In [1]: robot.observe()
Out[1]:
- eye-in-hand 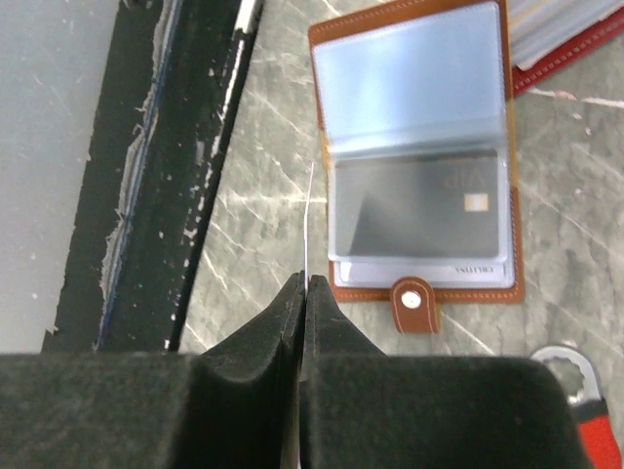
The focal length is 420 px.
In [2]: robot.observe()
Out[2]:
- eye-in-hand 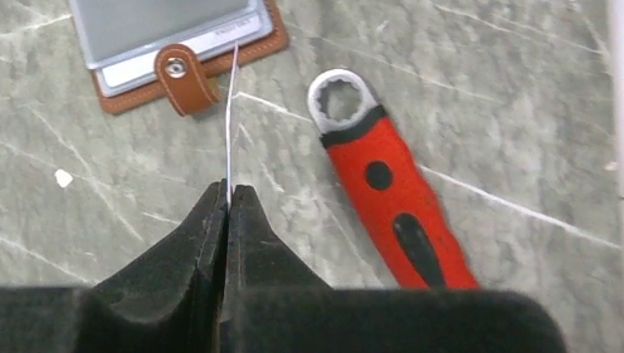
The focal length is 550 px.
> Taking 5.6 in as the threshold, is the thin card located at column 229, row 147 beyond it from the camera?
yes
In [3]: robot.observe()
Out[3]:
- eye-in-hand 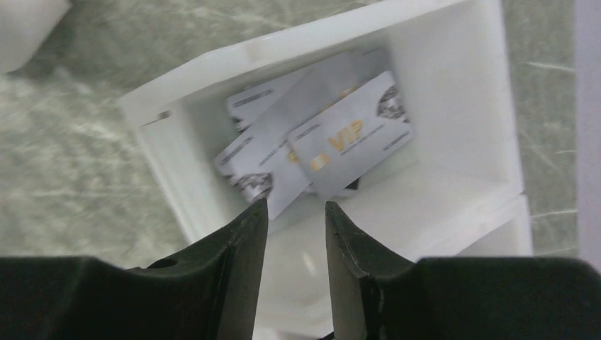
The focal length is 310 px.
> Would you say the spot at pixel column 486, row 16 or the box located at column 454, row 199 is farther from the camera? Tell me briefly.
The box located at column 454, row 199.
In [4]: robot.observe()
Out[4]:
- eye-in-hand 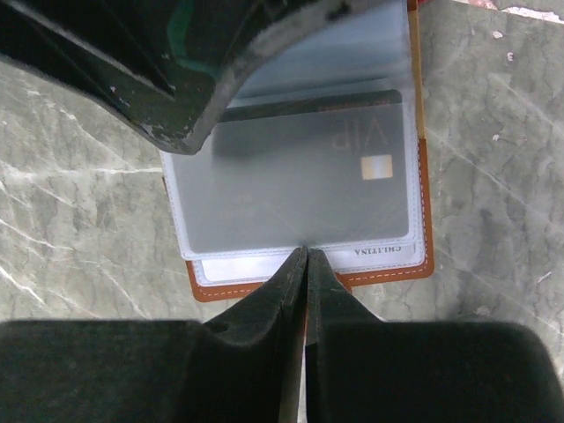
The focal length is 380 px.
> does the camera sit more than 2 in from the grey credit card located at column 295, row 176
yes
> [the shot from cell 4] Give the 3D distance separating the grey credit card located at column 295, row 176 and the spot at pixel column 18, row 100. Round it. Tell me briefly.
My estimate is 5 in.
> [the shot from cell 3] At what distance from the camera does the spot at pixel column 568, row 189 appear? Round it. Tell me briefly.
It's about 13 in away.
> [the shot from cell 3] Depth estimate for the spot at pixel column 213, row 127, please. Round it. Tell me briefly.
I'd say 7 in.
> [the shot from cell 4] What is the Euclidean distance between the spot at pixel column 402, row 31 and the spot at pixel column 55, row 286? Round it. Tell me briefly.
Approximately 7 in.
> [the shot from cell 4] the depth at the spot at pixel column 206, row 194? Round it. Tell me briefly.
About 6 in.
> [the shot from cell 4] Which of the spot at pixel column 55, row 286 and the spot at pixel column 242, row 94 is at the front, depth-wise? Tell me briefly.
That would be the spot at pixel column 242, row 94.
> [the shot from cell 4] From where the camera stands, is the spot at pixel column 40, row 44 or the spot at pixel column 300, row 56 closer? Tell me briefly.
Should be the spot at pixel column 40, row 44.
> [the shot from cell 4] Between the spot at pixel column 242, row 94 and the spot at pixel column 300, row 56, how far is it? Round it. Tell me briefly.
It's about 1 in.
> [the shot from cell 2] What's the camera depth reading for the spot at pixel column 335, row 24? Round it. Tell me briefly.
I'd estimate 11 in.
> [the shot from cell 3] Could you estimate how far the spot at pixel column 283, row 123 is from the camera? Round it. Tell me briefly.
I'd estimate 7 in.
